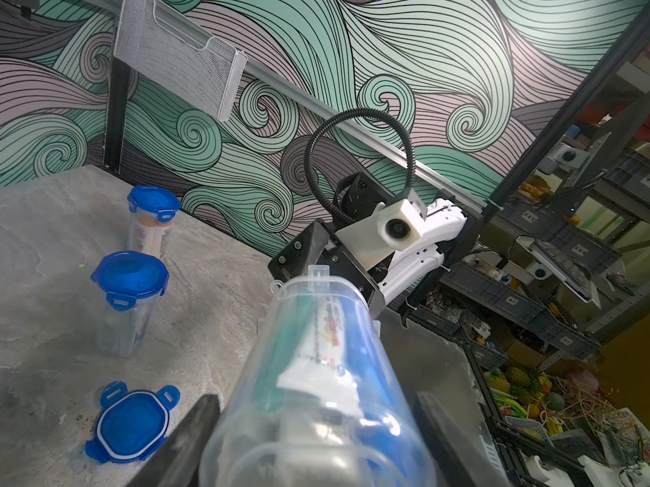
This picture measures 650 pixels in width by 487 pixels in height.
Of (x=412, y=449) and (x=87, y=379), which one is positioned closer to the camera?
(x=412, y=449)

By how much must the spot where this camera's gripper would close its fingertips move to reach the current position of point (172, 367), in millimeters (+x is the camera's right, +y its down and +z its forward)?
(-249, 140, 343)

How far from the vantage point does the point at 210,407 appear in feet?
0.276

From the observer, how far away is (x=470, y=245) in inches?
21.01

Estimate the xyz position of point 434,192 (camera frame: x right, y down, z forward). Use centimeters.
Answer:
(30.2, -13.2, 78.4)

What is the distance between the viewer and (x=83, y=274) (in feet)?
1.572

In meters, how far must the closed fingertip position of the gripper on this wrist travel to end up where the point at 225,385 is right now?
0.436

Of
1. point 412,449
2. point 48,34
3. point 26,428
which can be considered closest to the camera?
point 412,449

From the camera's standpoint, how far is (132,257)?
381 millimetres

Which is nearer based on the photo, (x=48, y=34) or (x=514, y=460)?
(x=48, y=34)

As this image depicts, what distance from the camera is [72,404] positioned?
13.39 inches

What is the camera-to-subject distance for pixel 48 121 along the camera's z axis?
583mm

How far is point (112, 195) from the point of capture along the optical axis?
0.677 m

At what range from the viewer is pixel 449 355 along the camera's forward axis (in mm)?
865

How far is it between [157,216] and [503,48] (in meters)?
0.817

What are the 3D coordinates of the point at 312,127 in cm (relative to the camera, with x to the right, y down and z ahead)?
(-3.7, -29.0, 73.6)

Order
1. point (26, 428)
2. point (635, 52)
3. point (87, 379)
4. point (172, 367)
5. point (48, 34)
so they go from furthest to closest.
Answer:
point (635, 52) → point (48, 34) → point (172, 367) → point (87, 379) → point (26, 428)

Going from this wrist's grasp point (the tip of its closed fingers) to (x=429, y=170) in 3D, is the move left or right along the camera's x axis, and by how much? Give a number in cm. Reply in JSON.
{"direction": "right", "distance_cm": 28.0}

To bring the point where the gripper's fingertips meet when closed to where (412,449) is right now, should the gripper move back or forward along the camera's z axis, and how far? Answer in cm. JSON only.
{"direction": "back", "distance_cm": 2.4}

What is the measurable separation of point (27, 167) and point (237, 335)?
1.935 feet

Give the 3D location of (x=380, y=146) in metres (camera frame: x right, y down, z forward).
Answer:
(0.143, -0.237, 0.727)

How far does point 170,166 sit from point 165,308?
46.2 centimetres

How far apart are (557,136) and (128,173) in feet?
3.796

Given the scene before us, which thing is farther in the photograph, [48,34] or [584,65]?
[584,65]

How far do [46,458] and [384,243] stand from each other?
0.445 meters

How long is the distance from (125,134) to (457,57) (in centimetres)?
89.4

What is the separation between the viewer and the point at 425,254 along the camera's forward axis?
525mm
